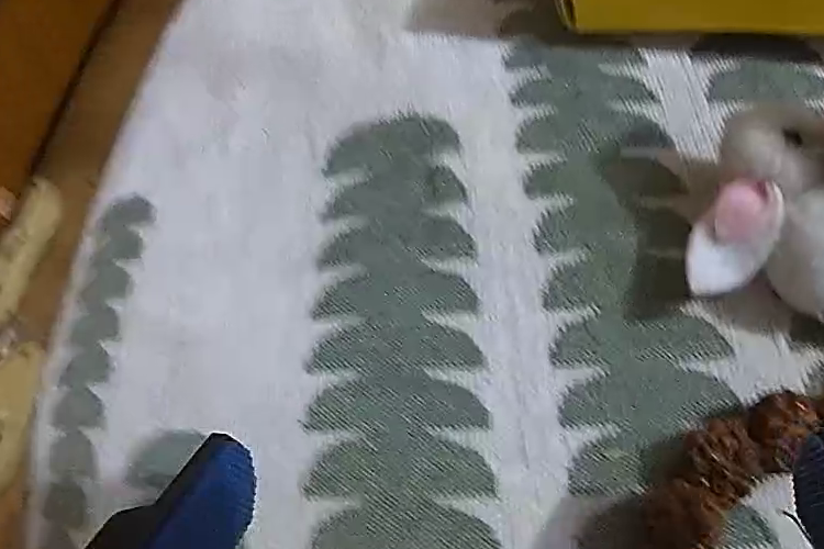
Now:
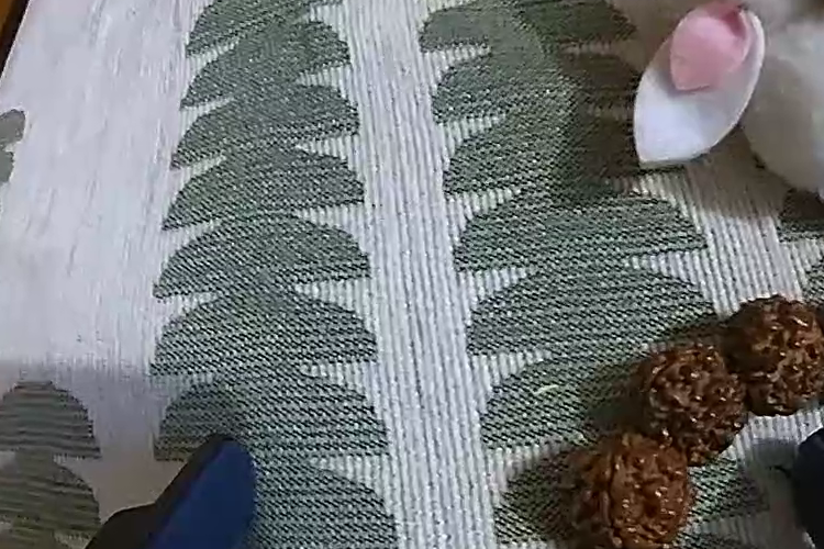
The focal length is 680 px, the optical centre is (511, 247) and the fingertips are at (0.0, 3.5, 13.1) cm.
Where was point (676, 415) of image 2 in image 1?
[713, 469]
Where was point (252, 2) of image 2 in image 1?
[383, 142]
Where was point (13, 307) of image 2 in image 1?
[156, 369]
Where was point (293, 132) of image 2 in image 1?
[422, 252]
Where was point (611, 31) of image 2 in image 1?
[669, 189]
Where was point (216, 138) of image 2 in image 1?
[356, 251]
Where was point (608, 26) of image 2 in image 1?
[667, 186]
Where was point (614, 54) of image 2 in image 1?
[671, 208]
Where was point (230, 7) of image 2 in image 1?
[363, 142]
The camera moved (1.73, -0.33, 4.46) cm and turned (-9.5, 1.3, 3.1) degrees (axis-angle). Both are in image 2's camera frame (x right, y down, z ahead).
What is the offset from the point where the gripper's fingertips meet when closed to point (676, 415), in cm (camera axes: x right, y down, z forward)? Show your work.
In image 1: (713, 469)
Lens distortion: too large to triangulate
Estimated depth ≈ 9.8 cm
Right of the camera = (x − centre x) × depth ÷ focal length = (676 − 511) × 9.8 ÷ 680 = 2.4 cm
Down from the camera = (y − centre y) × depth ÷ focal length = (415 − 247) × 9.8 ÷ 680 = 2.4 cm
Offset = (right, down, depth) − fingertips = (2.4, 2.4, 9.8) − (0.0, 3.5, 13.1) = (2.4, -1.1, -3.3) cm
Between the fingers? maybe
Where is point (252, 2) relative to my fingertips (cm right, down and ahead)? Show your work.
In image 1: (383, 142)
Lens distortion: too large to triangulate
Estimated depth ≈ 15.3 cm
Right of the camera ≈ -6.5 cm
Down from the camera ≈ -6.1 cm
Offset = (right, down, depth) − fingertips = (-6.5, -6.1, 15.3) − (0.0, 3.5, 13.1) = (-6.5, -9.6, 2.2) cm
Between the fingers? no
